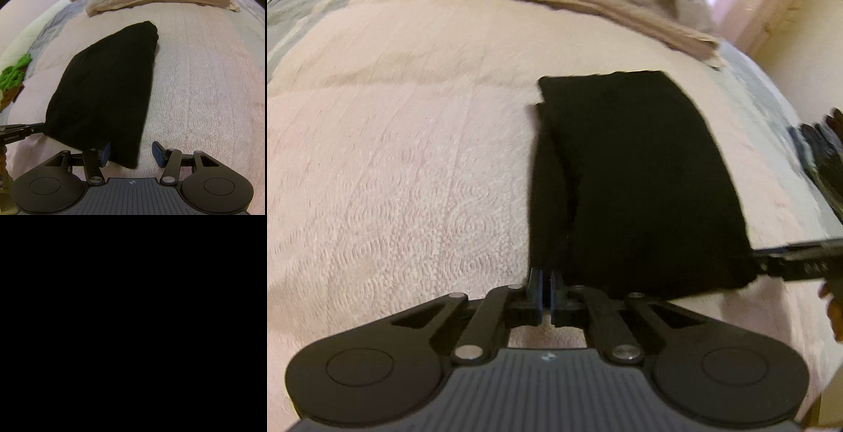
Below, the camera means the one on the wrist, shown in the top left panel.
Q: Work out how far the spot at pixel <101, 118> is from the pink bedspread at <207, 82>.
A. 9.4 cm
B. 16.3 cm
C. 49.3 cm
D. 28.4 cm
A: B.
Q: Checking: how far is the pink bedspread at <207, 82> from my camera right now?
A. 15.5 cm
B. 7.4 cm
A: A.
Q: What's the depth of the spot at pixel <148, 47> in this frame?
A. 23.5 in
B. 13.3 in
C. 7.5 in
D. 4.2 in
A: C.
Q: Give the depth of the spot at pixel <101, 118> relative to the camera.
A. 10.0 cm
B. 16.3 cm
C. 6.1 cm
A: B.
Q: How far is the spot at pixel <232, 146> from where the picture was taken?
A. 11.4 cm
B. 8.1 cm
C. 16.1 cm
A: A.
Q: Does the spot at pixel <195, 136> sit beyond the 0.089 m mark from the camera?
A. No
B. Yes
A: B.
